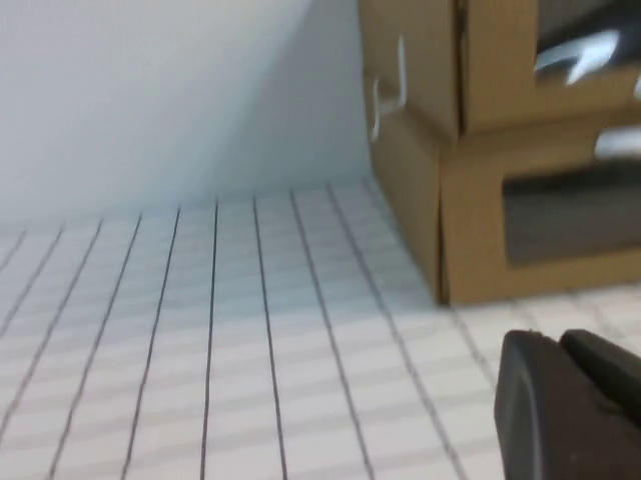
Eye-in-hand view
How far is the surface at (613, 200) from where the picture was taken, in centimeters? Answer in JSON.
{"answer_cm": 45.7}

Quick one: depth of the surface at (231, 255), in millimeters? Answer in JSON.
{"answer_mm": 632}

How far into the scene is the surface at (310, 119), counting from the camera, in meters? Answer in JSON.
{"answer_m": 0.755}

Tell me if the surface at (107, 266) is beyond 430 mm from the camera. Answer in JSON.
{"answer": true}

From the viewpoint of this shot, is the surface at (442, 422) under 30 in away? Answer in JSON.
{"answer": true}

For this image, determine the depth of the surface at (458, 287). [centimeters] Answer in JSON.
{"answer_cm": 47.1}

